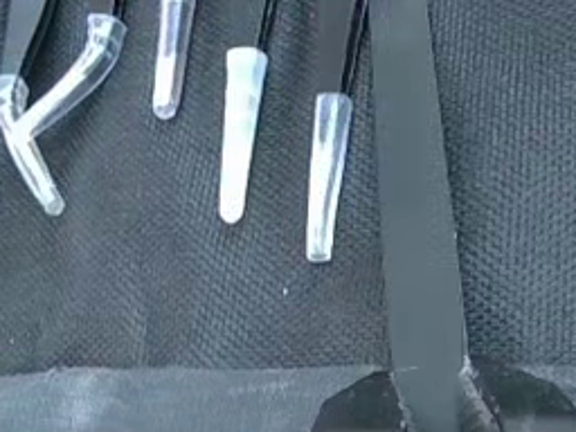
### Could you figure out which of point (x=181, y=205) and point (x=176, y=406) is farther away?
point (x=181, y=205)

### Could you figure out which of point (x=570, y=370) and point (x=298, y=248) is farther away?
point (x=298, y=248)

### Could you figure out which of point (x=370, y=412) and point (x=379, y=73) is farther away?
point (x=379, y=73)

